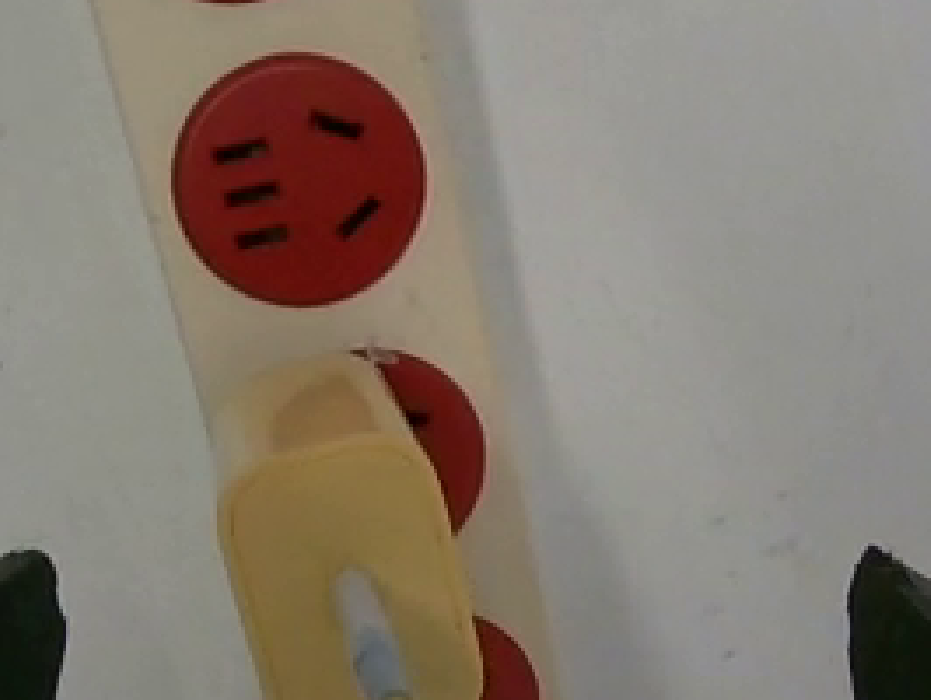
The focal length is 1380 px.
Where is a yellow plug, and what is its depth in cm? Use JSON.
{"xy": [334, 484], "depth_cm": 16.2}
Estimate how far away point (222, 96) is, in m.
0.19
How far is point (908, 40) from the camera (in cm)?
24.0
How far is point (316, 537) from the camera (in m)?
0.16
